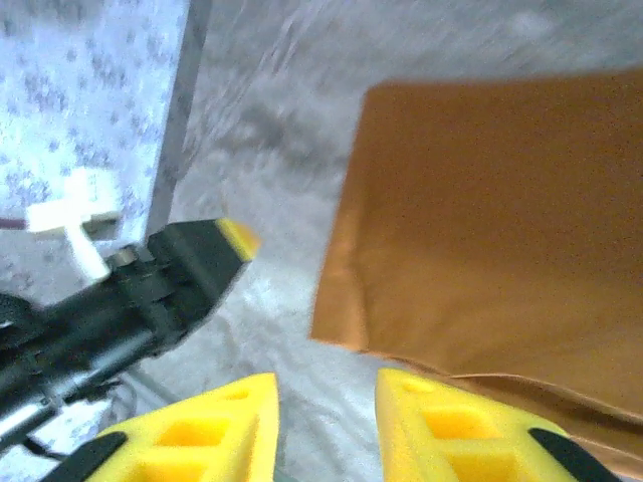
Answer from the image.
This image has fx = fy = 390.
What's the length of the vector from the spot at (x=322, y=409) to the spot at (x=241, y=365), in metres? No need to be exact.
About 0.12 m
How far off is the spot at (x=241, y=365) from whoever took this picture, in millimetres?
About 452 mm
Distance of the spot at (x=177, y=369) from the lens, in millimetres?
About 521 mm
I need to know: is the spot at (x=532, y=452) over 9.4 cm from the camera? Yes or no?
No
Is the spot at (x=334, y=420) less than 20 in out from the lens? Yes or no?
Yes
